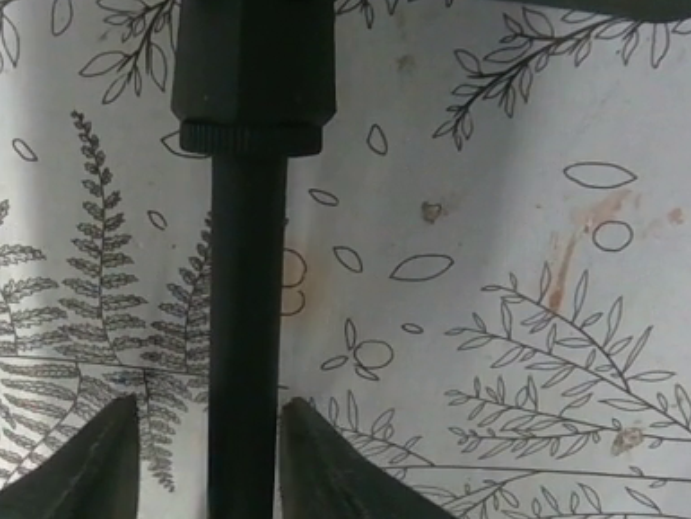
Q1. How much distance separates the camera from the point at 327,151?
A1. 13.2 centimetres

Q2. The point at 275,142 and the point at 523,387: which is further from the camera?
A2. The point at 523,387

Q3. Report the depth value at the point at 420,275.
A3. 14.2 centimetres

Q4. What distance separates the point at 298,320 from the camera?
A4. 14.3 centimetres

